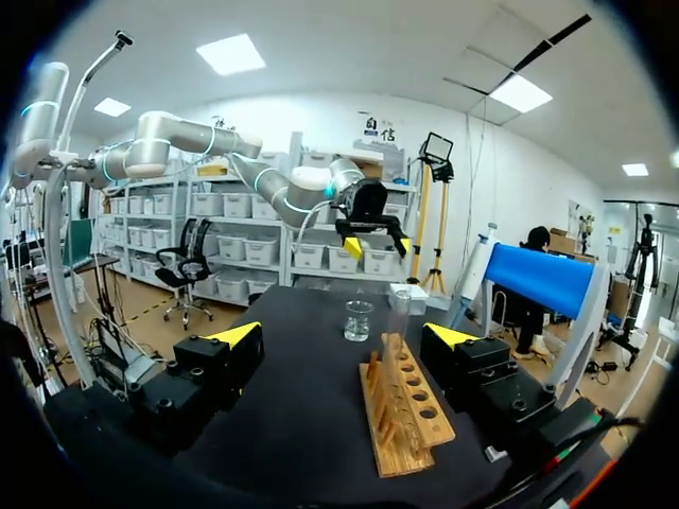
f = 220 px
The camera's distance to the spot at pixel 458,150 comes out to 234cm.
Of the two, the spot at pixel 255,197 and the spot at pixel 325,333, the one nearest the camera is the spot at pixel 325,333.
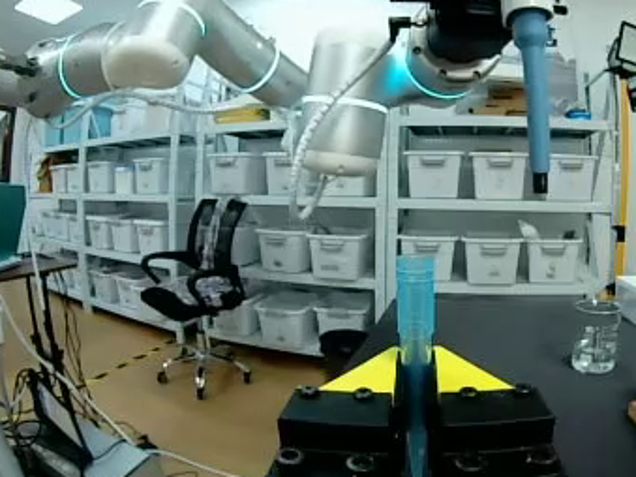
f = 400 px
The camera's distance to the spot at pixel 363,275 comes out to 205cm.
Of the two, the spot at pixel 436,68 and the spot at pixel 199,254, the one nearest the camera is the spot at pixel 436,68.
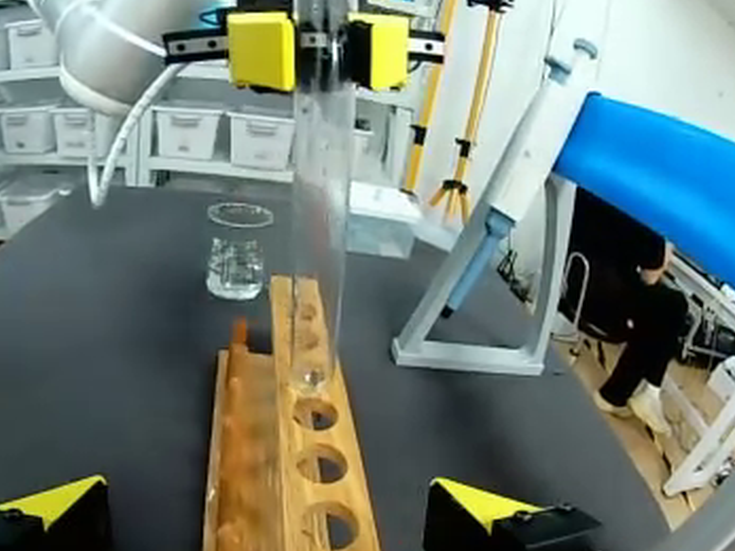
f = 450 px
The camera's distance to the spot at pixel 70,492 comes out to 7cm.
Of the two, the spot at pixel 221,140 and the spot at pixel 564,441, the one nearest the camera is the spot at pixel 564,441.
